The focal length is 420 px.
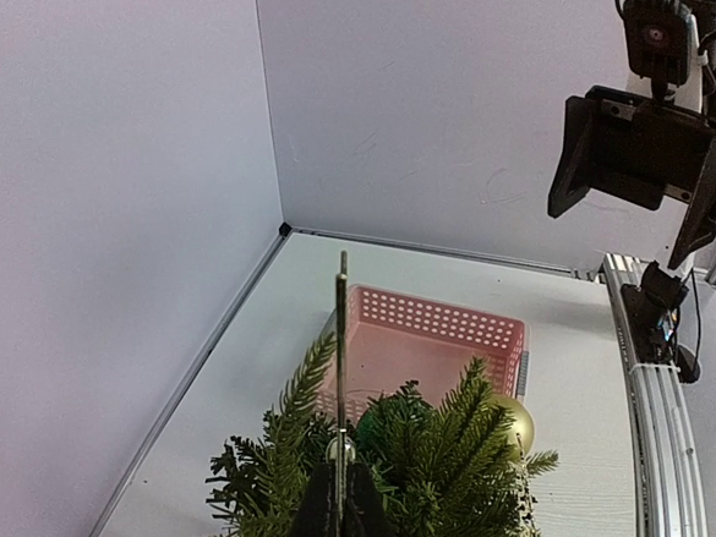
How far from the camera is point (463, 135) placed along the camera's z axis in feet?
2.44

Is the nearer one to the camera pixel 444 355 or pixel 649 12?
pixel 649 12

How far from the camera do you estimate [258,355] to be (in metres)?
0.67

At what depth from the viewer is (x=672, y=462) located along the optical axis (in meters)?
0.46

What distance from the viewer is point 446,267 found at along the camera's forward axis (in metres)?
0.84

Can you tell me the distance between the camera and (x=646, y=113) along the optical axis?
0.642 ft

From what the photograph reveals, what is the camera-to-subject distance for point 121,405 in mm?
498

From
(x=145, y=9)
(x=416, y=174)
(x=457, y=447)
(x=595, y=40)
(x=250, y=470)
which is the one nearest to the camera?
(x=250, y=470)

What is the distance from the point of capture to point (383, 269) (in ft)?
2.74

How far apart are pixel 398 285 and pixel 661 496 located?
1.940 feet

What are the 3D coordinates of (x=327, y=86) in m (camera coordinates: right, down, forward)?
(-0.056, -0.347, 0.741)

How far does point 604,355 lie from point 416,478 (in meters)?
0.59

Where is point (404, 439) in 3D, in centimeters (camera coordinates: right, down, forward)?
(2.7, 9.6, 22.1)

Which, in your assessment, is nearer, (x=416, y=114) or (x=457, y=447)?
(x=457, y=447)

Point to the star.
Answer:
(340, 334)

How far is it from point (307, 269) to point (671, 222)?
2.603 feet

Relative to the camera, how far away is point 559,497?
0.46 meters

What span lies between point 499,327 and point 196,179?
1.733 feet
